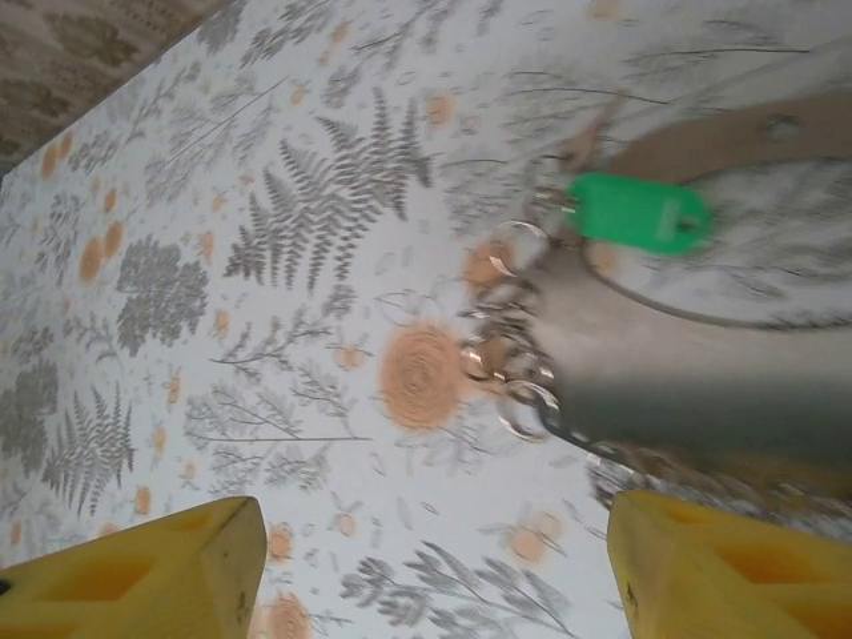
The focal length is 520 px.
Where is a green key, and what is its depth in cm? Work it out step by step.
Pixel: (635, 213)
Edges: (575, 203), (711, 227)
Span in pixels = sqrt((711 - 575)^2 + (227 - 203)^2) = 138 px
Actual span ≈ 4.5 cm
Depth = focal length * actual span / span in pixels = 520 * 4.5 / 138 = 17.0 cm
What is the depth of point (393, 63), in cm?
26.1
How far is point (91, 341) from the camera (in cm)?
42.1
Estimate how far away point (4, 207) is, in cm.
60.8
